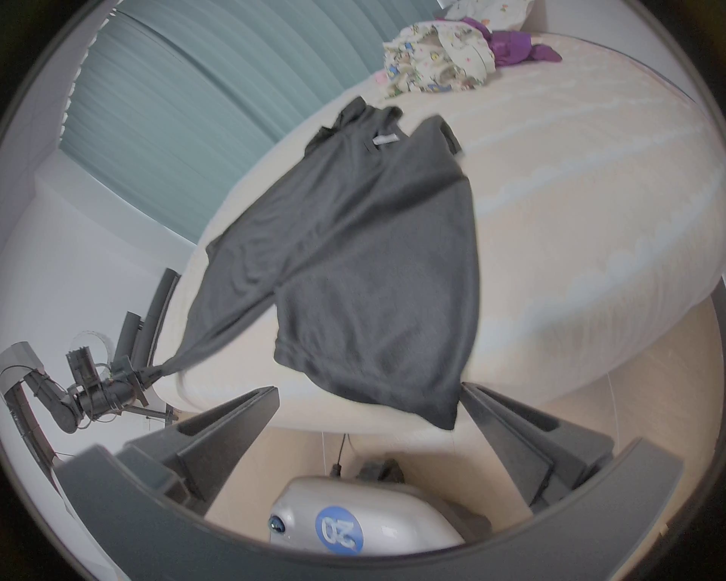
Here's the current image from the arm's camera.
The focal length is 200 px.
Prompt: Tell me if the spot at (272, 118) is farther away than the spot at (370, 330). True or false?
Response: true

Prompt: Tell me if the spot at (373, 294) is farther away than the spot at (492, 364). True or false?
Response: true

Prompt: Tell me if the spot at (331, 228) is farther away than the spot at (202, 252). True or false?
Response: false

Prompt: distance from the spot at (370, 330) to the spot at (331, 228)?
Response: 9.6 cm

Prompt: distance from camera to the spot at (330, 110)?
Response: 64.4 cm

